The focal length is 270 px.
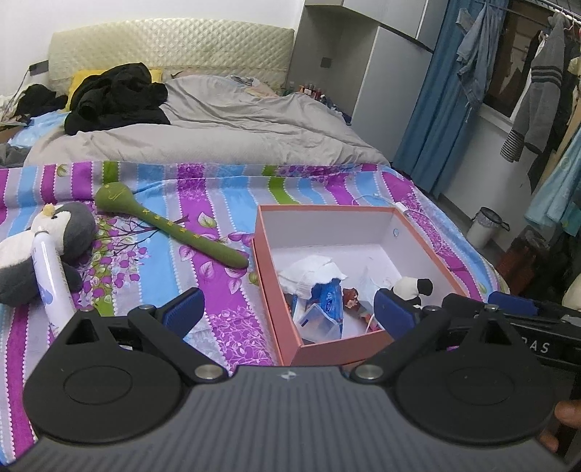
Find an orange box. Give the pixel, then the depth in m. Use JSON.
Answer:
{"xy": [276, 291], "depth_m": 0.391}

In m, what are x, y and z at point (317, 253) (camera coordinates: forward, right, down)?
(0.618, 0.064, 0.057)

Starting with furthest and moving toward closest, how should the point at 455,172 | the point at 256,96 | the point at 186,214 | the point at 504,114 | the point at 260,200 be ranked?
the point at 455,172 → the point at 504,114 → the point at 256,96 → the point at 260,200 → the point at 186,214

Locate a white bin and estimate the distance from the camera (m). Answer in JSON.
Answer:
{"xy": [485, 225], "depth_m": 1.720}

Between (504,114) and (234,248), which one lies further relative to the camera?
(504,114)

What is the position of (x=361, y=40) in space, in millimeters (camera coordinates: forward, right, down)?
(1650, 546, -1428)

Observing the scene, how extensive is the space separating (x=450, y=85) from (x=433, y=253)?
2.122m

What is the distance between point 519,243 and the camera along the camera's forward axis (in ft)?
4.186

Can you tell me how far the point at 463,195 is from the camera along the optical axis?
208.3cm

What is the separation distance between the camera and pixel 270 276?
1.391 ft

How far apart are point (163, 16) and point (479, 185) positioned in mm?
2792

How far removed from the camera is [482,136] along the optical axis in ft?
5.838

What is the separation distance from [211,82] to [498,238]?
93.43 inches

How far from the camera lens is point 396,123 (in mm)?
2195

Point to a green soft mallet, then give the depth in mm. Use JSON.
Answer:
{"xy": [171, 225], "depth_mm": 554}

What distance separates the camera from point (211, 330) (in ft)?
1.366

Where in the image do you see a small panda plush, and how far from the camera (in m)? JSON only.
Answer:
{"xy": [414, 287], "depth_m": 0.477}

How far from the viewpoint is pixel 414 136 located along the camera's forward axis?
7.427 feet

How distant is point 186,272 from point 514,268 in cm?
178.7

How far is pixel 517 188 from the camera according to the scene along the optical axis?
1591 millimetres

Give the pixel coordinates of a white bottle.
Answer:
[51, 280]

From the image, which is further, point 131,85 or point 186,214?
point 131,85

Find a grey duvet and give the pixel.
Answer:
[218, 123]
